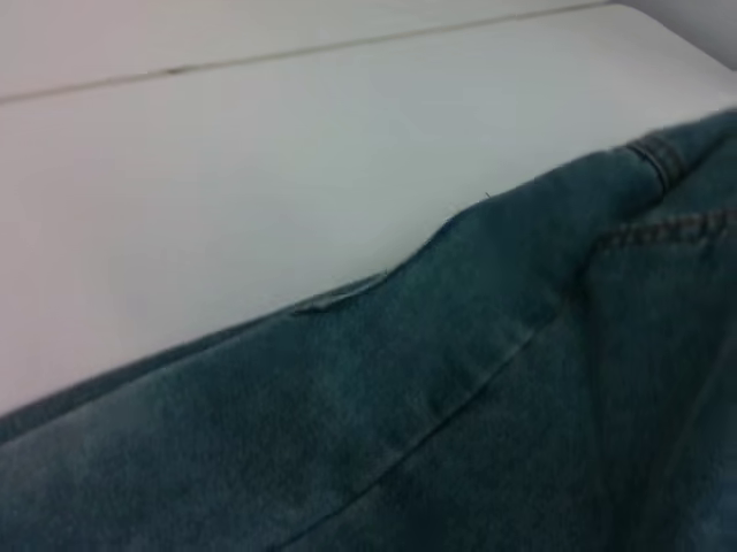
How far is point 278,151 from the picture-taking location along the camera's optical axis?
33.0cm

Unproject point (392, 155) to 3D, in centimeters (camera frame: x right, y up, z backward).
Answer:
(1.6, 6.4, -35.7)

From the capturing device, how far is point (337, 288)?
28.0 cm

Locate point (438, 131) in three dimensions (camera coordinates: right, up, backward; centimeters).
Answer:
(4.3, 8.2, -38.8)

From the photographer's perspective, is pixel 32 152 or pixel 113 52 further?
pixel 113 52

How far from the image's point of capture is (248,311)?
0.849ft

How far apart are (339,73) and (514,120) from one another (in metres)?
0.110

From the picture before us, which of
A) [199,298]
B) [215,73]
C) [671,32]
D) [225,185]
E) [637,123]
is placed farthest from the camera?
[671,32]

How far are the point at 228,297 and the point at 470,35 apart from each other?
1.029ft

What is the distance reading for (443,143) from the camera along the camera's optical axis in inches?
15.00

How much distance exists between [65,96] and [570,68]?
34.5 cm

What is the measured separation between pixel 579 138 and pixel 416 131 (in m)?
0.118

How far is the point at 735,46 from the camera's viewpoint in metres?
0.614

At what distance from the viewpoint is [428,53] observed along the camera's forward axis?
449 mm

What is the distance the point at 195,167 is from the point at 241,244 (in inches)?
1.87

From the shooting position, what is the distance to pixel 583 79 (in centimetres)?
49.5

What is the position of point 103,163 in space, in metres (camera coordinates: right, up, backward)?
(-0.105, 0.047, -0.287)

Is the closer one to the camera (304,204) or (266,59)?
(304,204)

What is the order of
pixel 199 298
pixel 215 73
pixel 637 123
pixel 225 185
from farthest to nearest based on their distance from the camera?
pixel 637 123
pixel 215 73
pixel 225 185
pixel 199 298

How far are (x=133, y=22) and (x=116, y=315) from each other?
19.5 centimetres

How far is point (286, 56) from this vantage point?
15.34 inches

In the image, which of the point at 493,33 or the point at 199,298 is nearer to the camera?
the point at 199,298

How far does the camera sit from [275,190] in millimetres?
310
